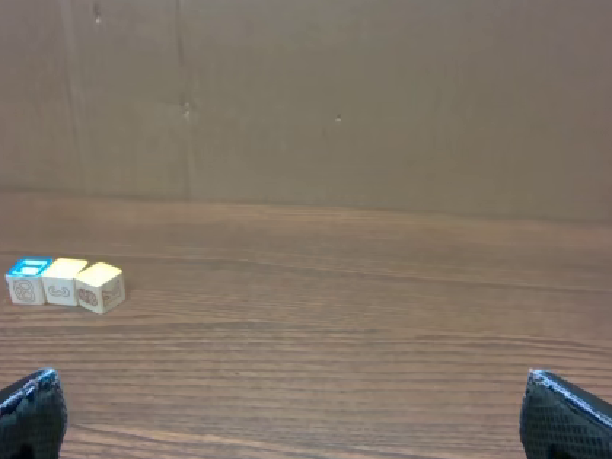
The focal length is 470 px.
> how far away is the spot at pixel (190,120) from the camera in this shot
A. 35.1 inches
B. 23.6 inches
B
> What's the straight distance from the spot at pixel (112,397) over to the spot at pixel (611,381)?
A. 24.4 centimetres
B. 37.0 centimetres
B
